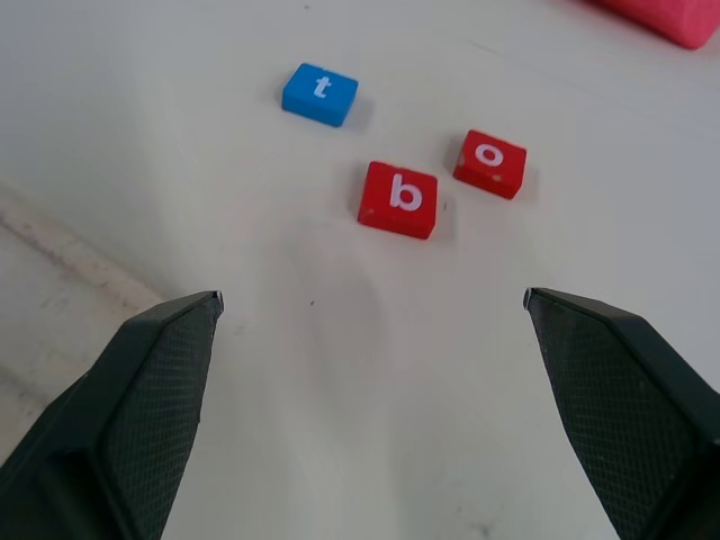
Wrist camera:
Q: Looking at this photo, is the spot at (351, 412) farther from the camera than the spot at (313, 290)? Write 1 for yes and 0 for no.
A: 0
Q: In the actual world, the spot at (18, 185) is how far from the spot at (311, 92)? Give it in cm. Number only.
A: 13
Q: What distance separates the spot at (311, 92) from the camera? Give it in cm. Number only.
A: 22
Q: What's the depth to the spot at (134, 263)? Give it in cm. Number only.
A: 16
